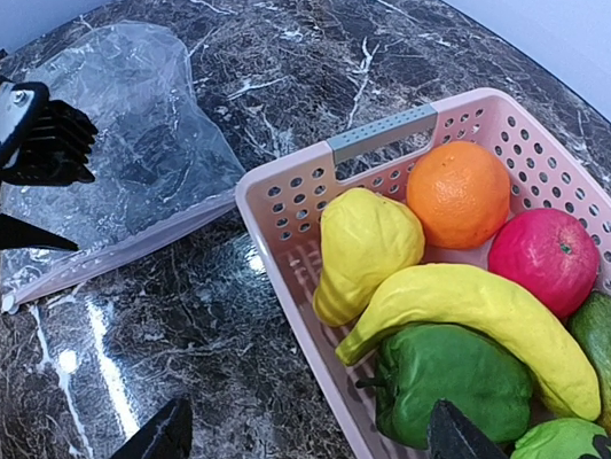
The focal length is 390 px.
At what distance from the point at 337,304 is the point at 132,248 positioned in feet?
0.569

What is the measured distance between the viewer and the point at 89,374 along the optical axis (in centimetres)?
24.9

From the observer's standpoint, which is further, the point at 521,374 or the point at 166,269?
the point at 166,269

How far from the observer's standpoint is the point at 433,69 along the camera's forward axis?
40.2cm

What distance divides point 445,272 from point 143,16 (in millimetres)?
613

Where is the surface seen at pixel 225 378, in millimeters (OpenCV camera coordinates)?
(-53, 99, 246)

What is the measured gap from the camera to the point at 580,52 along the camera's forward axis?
1.195 ft

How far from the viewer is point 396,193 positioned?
0.959 ft

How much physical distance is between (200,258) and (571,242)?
262 mm

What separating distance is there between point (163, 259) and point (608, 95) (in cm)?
51.8

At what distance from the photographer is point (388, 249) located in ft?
0.699

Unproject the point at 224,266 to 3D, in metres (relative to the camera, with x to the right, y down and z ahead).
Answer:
(-0.061, 0.028, 0.291)

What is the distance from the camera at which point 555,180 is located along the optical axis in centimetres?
23.6

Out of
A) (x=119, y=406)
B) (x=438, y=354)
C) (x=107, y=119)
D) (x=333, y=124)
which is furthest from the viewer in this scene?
(x=107, y=119)

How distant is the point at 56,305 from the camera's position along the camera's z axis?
28.0 cm

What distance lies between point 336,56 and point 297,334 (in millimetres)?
355

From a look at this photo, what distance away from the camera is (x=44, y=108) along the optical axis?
13.3 cm

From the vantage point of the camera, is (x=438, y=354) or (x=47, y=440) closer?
(x=438, y=354)

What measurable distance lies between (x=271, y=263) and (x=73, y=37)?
0.631m

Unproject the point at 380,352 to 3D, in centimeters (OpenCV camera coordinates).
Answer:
(4.3, 7.1, 21.8)

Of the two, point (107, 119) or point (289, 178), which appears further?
point (107, 119)

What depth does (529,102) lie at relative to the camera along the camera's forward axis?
14.43 inches

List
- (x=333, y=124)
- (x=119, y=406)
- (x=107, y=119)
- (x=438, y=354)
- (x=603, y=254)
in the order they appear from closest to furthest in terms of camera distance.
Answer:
1. (x=438, y=354)
2. (x=603, y=254)
3. (x=119, y=406)
4. (x=333, y=124)
5. (x=107, y=119)
